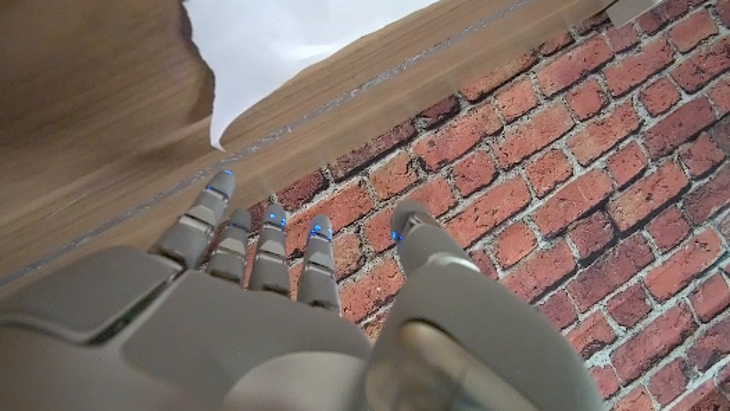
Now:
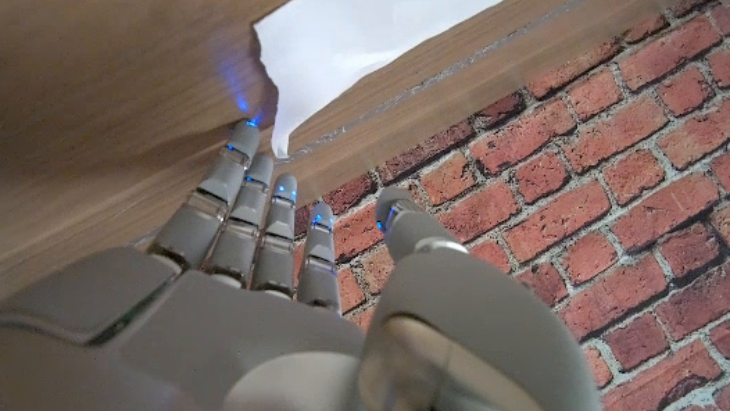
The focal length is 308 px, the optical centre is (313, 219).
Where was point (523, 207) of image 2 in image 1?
[460, 200]
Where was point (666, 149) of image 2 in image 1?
[574, 148]
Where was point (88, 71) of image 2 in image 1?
[18, 71]
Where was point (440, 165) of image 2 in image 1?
[387, 163]
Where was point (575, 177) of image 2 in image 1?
[502, 172]
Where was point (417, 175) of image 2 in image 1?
[365, 172]
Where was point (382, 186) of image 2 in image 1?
[333, 183]
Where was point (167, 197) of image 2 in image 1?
[109, 195]
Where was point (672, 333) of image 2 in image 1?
[579, 306]
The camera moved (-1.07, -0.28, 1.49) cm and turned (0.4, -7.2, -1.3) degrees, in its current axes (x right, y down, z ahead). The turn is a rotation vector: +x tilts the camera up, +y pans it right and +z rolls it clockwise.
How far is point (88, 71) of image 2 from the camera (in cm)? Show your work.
In image 1: (18, 71)
Lens distortion: small, but non-square pixels can throw off triangulation
Estimated depth ~ 9.3 cm
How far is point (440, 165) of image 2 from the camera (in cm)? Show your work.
In image 1: (387, 163)
Lens distortion: small
With the camera's turn undone = (387, 163) rotated by (-0.4, 7.2, 1.3) degrees = (431, 165)
Disparity in x = 431 - 440 = -9 px, too small to triangulate
Estimated depth ~ 51.4 cm
